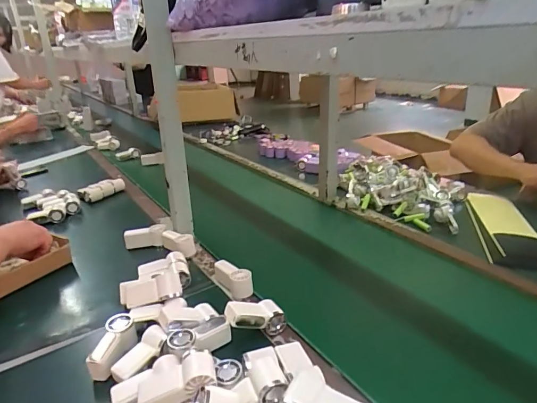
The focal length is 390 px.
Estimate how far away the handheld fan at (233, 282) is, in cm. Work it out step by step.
Opposite edges: (215, 263), (252, 295)
Physical size ≈ 9.1 cm
Size in pixels = sqrt((252 - 215)^2 + (295 - 263)^2) = 49 px
Distance = focal length * physical size / size in pixels = 390 * 9.1 / 49 = 72.4 cm
